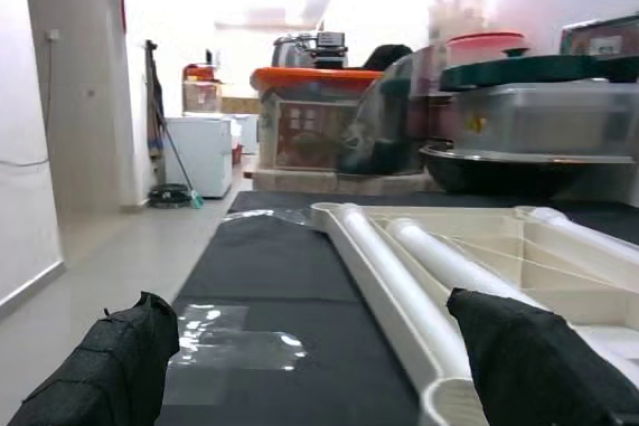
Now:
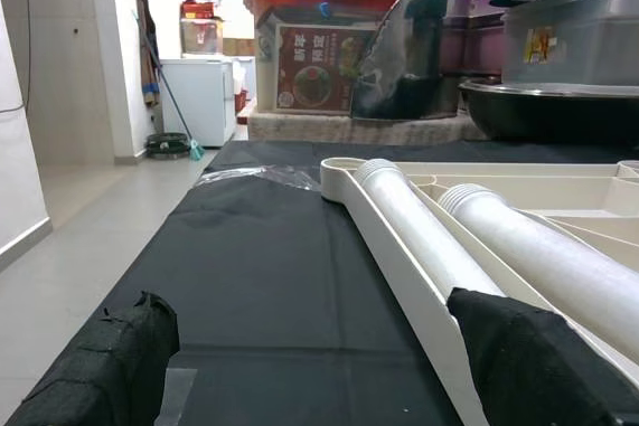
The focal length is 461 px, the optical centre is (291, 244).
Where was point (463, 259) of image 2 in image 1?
[390, 256]
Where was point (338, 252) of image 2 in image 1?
[323, 259]
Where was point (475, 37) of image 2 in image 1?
[435, 111]
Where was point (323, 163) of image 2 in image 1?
[313, 206]
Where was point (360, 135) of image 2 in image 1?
[344, 187]
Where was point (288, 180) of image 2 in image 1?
[289, 218]
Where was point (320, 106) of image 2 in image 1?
[312, 164]
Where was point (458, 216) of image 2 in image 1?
[398, 240]
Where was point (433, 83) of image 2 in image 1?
[402, 146]
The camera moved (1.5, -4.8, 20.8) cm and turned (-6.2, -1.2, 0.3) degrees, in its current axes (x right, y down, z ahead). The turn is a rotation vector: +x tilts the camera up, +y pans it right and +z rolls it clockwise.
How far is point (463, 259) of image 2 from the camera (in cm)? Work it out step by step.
Match in image 1: (390, 256)
Lens distortion: small
With the camera's turn undone = (390, 256) rotated by (6.2, 1.2, -0.3) degrees = (400, 205)
Parallax in x = 400 - 463 = -63 px
Pixels from centre = 400 - 291 = 109 px
Depth = (focal length * move right - pixels from centre * move ahead) / parallax = (461 * 1.5 - 109 * 20.8) / (-63) = (691.5 - 2267.2) / (-63) = -1575.7 / (-63) = 25.0 cm
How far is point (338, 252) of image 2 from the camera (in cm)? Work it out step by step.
Match in image 1: (323, 259)
Lens distortion: small
With the camera's turn undone = (323, 259) rotated by (6.2, 1.2, -0.3) degrees = (333, 209)
Parallax in y = 209 - 252 = -43 px
Pixels from centre = 209 - 244 = -35 px
Depth = (focal length * move down - pixels from centre * move ahead) / parallax = (461 * (-4.8) - (-35) * 20.8) / (-43) = (-2212.8 - (-728)) / (-43) = -1484.8 / (-43) = 34.5 cm
